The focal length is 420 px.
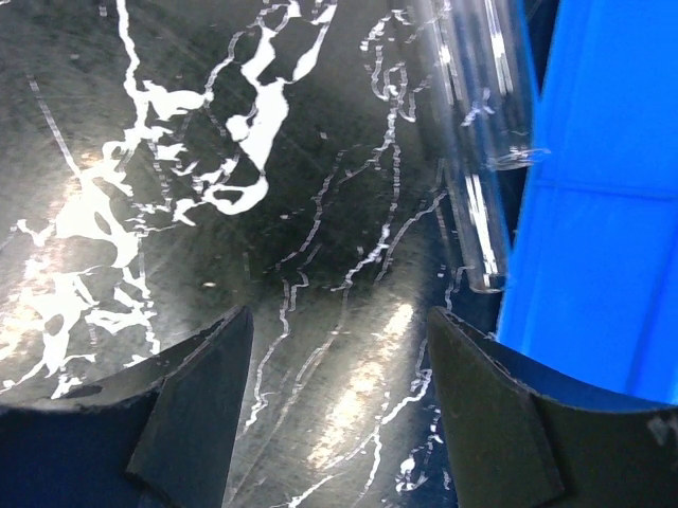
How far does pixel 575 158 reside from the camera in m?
0.151

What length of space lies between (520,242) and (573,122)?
0.160ft

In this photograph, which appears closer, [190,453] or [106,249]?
[190,453]

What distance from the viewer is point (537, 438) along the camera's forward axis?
0.213ft

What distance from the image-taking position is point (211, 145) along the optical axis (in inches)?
5.82

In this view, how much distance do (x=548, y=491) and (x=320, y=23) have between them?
0.149 metres

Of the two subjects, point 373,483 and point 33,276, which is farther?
point 373,483

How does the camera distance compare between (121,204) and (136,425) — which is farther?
(121,204)

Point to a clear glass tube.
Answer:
(471, 191)

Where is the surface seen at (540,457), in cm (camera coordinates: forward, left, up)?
(6.4, -3.1, -3.1)

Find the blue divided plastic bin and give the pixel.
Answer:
(593, 233)

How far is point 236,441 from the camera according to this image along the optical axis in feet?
0.584

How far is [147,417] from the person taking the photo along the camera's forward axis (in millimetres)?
69

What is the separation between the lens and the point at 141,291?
0.509ft

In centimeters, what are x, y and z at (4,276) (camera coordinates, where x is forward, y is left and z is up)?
(14.5, 12.0, -0.6)

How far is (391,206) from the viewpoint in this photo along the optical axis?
0.544ft

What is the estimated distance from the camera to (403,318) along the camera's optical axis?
179mm

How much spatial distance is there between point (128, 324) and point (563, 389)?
0.483 feet

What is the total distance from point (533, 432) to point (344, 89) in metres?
0.128
